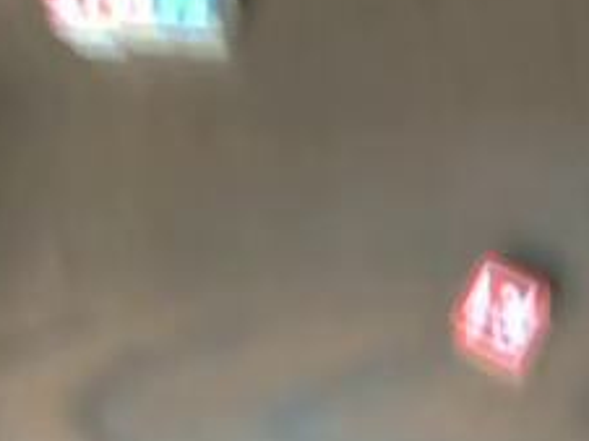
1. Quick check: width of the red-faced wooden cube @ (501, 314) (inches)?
1.4 inches
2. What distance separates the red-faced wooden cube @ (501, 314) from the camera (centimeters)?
32.7 centimeters
